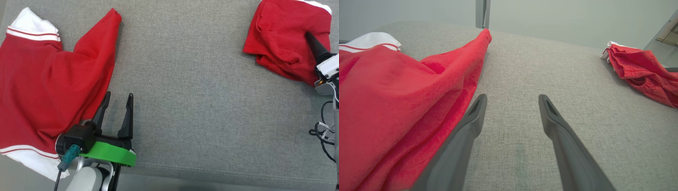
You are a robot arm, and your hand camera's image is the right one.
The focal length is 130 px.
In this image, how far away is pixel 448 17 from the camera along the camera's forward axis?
0.59 m

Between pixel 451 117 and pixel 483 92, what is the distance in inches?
2.13

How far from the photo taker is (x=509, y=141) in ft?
0.45

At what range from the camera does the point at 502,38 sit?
308mm

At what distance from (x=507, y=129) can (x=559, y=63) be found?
181mm

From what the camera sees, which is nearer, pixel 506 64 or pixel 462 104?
pixel 462 104

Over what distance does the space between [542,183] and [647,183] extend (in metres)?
0.13

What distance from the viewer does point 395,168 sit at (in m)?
0.09

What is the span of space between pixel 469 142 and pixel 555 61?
238 mm

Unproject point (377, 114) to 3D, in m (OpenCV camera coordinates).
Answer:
(-0.086, 0.016, 0.082)

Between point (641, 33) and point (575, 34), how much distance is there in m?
0.38

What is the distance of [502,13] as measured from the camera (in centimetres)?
58.9

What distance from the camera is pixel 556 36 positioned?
0.67 metres

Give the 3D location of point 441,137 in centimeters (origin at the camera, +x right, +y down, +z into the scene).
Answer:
(-6.3, 4.4, 12.0)

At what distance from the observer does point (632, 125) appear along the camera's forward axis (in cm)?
18.1

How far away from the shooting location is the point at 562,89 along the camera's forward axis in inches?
8.00

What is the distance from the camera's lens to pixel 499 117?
154 mm

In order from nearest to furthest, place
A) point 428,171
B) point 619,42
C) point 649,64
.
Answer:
point 428,171
point 649,64
point 619,42

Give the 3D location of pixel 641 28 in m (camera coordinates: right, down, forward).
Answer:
(0.700, -0.333, 0.645)

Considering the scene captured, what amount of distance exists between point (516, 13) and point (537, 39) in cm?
32.2

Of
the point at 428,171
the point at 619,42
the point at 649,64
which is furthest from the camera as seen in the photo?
the point at 619,42

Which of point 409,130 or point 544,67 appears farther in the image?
point 544,67

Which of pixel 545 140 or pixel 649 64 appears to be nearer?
pixel 545 140
